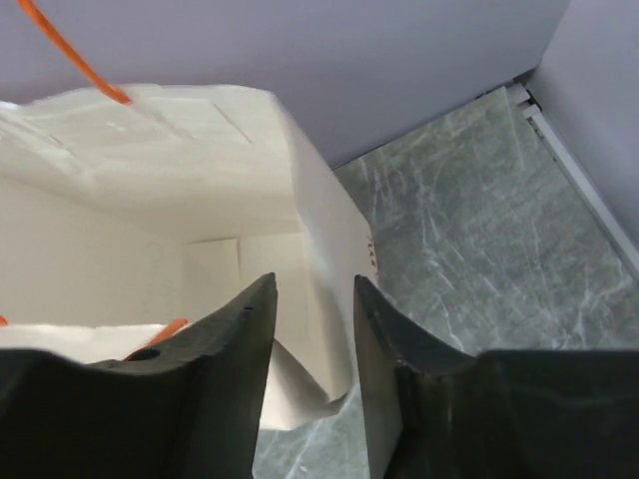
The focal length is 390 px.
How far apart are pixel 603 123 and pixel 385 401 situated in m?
0.387

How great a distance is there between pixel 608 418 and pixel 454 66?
1.170 ft

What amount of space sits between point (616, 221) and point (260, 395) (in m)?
0.395

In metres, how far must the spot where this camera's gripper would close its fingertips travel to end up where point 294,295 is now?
0.243

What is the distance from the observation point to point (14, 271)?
23.3cm

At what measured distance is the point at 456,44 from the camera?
308 millimetres

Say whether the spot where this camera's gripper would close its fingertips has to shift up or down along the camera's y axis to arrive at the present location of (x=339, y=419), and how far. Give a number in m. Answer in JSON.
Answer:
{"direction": "down", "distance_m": 0.151}

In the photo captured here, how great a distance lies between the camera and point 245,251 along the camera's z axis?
15.75 inches

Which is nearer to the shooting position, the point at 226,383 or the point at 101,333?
the point at 226,383

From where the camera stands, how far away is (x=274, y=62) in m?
0.249

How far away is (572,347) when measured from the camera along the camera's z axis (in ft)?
1.116

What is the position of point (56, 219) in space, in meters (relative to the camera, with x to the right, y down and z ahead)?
(-0.184, -0.013, 0.264)

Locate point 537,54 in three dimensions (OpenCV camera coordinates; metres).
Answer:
(0.201, -0.175, 0.372)

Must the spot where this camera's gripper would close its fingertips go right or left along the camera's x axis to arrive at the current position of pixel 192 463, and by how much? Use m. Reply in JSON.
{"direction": "left", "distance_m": 0.019}

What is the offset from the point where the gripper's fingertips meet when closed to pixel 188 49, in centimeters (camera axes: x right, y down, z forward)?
(-7.1, -12.2, 6.4)

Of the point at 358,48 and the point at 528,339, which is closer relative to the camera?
the point at 358,48

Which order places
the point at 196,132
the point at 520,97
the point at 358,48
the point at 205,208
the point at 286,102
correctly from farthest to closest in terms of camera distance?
1. the point at 520,97
2. the point at 205,208
3. the point at 286,102
4. the point at 358,48
5. the point at 196,132

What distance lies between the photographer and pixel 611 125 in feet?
1.110

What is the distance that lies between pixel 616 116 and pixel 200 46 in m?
0.335

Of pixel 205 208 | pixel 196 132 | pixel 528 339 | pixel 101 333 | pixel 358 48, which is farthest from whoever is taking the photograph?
pixel 528 339

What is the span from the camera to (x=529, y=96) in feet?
1.331

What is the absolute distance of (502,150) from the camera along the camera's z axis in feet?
1.264

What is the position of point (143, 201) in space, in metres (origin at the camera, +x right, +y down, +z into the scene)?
(-0.138, -0.027, 0.292)

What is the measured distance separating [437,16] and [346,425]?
345 millimetres

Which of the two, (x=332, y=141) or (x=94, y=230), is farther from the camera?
(x=332, y=141)

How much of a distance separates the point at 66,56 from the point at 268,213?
0.577ft

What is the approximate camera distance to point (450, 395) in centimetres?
4.3
